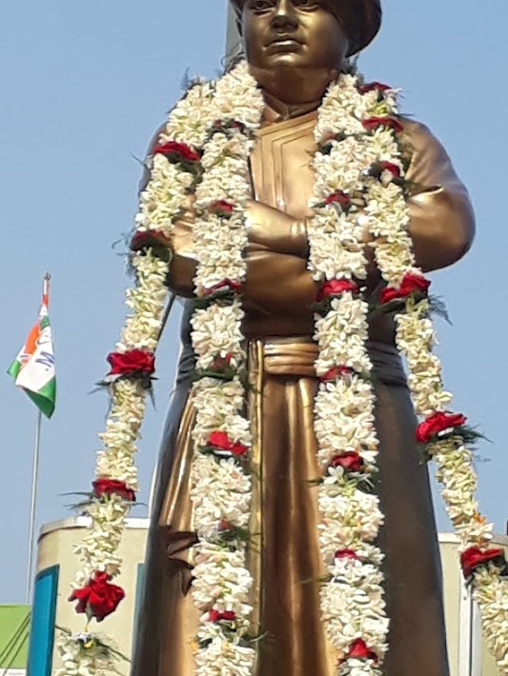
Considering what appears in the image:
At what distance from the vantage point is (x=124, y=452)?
641cm

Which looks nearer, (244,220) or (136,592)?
(244,220)

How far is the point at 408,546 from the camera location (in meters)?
6.36

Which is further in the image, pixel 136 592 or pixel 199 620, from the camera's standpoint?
pixel 136 592

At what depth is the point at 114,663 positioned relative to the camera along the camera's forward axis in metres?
6.32

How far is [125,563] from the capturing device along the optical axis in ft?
36.6

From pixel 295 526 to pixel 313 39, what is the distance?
154cm

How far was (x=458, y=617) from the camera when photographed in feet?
39.0

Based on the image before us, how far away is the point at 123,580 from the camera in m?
11.2

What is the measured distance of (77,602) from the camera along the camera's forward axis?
617 cm

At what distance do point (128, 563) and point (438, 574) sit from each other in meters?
5.01

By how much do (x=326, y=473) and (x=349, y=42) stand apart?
1.51m

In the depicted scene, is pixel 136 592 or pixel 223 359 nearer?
pixel 223 359

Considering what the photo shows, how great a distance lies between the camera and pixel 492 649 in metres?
6.19

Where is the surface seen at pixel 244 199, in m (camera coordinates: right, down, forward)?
(-0.03, -0.41, 6.52)

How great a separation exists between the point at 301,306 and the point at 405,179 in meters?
0.52

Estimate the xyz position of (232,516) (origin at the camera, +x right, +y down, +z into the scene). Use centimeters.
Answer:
(-6, 50, 610)

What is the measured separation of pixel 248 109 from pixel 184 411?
38.3 inches

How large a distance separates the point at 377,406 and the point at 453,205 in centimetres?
65

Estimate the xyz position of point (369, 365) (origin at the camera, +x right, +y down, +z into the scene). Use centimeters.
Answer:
(34, 8, 633)

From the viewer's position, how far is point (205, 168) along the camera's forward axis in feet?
21.7
